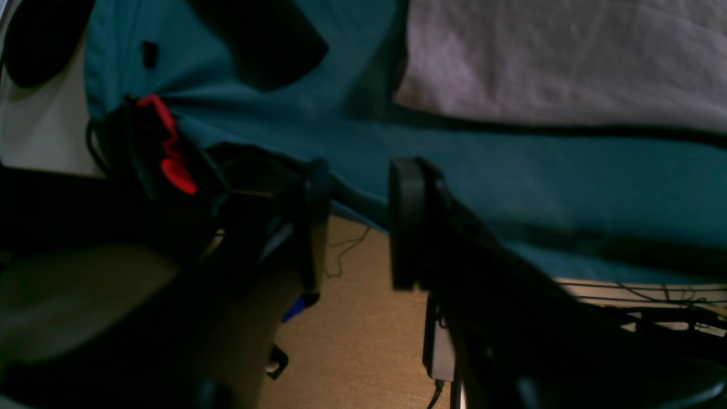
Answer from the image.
the spot at (23, 97) depth ... 22.6 centimetres
camera-to-spot at (347, 48) distance ... 19.1 centimetres
the spot at (706, 61) depth (from camera) ... 16.0 centimetres
the spot at (464, 105) depth estimate ... 17.5 centimetres
the spot at (23, 97) / the spot at (151, 184) distance ... 15.7 centimetres
viewer distance to the spot at (151, 184) ... 18.0 centimetres
